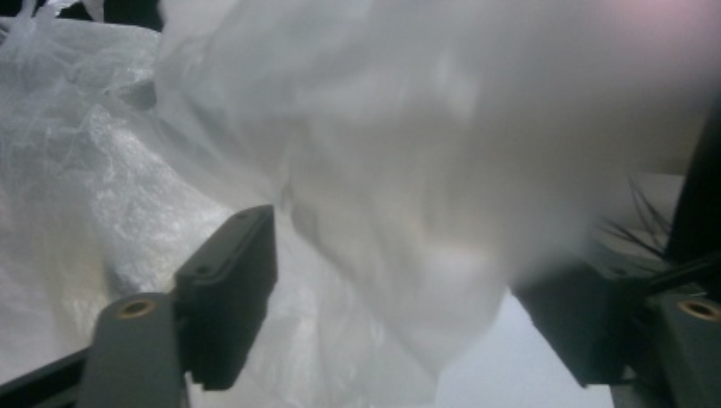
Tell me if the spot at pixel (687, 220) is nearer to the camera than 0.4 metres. Nope.
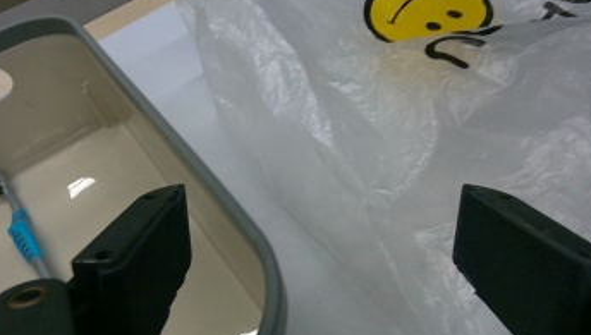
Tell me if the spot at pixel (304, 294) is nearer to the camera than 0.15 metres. Nope.
